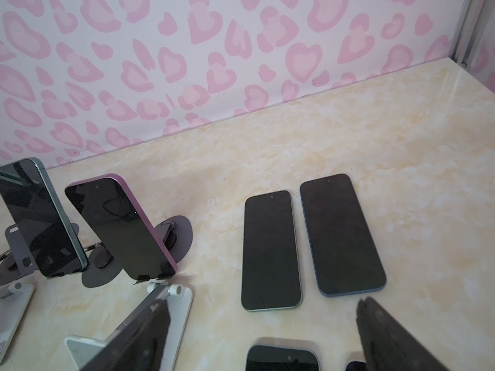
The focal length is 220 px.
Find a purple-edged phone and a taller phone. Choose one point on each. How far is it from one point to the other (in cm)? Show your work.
Purple-edged phone: at (102, 198), depth ≈ 24.0 cm
Taller phone: at (22, 180), depth ≈ 27.2 cm
Gap in the image plane ≈ 12.2 cm
Depth gap = 27.2 − 24.0 = 3.2 cm
Distance = √(gap in the image plane² + depth gap²) = √(12.2² + 3.2²) = 12.6 cm
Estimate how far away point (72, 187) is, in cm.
23.6
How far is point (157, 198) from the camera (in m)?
0.413
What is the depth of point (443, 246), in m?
0.239
